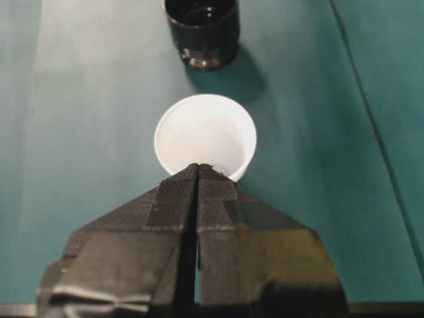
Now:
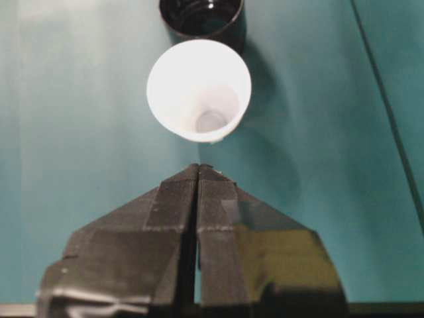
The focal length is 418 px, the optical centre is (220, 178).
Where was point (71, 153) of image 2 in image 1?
[73, 198]
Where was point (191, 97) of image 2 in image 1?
[197, 147]
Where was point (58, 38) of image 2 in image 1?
[71, 88]
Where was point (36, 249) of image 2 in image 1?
[27, 295]
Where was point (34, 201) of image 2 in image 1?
[30, 245]
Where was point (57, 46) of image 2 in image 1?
[69, 95]
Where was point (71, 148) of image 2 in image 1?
[74, 193]
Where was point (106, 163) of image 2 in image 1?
[108, 209]
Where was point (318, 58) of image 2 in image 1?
[324, 115]
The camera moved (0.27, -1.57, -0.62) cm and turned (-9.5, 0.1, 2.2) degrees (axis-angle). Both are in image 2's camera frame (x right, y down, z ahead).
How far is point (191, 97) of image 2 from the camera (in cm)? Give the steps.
Same point in image 1: (197, 147)
Lens distortion: small
With the camera's turn undone = (197, 147) rotated by (9.5, -0.1, -2.2) degrees = (193, 77)
Disparity in y = 77 - 97 = -20 px
Pixels from centre = 77 - 178 = -101 px
Depth = (focal length · move down - pixels from centre · move ahead) / disparity = (418 · (-1.57) - (-101) · (-0.62)) / (-20) = (-656.26 - 62.62) / (-20) = -718.88 / (-20) = 35.9 cm
